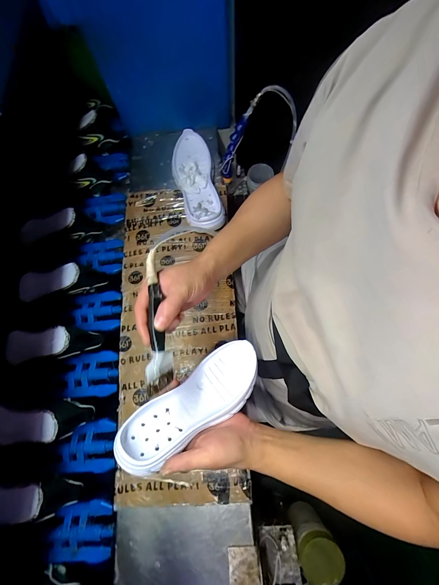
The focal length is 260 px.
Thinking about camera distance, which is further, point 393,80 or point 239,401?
point 239,401

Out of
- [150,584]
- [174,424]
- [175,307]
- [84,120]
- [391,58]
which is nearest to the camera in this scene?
[391,58]

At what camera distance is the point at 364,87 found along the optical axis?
22.3 cm

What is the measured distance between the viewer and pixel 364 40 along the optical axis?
8.99 inches

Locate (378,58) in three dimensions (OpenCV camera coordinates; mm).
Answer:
(133, -194, 216)

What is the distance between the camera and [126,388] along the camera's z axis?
1.690 feet

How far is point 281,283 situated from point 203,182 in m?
0.383

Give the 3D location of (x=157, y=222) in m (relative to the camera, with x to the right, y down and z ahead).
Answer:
(-0.149, -0.168, 0.626)

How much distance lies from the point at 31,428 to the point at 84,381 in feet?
0.383

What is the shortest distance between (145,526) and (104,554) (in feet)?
0.353

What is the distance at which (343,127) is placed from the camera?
241mm

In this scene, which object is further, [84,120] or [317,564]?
[84,120]

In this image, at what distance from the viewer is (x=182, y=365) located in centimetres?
51.9

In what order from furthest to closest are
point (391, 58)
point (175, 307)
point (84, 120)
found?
point (84, 120) > point (175, 307) > point (391, 58)

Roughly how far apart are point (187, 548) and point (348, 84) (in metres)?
0.677

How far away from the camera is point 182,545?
0.442 metres

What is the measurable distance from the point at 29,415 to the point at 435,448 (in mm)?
594

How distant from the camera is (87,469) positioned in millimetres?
512

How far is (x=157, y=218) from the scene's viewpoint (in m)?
0.630

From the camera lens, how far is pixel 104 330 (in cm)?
59.9

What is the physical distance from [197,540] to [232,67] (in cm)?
96.3

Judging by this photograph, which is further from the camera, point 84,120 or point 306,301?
point 84,120

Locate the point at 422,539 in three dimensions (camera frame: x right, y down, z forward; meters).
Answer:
(0.227, 0.276, 0.290)
